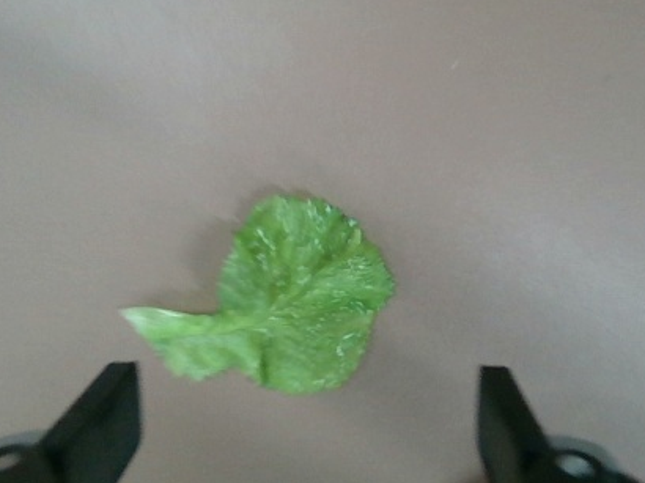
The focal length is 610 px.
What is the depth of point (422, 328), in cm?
41.2
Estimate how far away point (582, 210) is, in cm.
41.6
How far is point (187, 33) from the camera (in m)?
0.378
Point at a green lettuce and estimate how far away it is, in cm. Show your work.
Location: (304, 282)
Edge pixels: (193, 378), (367, 240)
Apparent size = sqrt((367 - 193)^2 + (378 - 240)^2) = 222 px
Actual size: about 14.4 cm
Distance from the camera = focal length * actual size / apparent size = 610 * 14.4 / 222 = 39.6 cm
